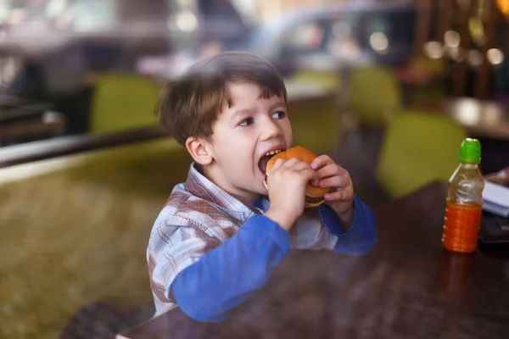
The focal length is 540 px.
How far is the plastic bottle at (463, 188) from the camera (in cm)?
100.7
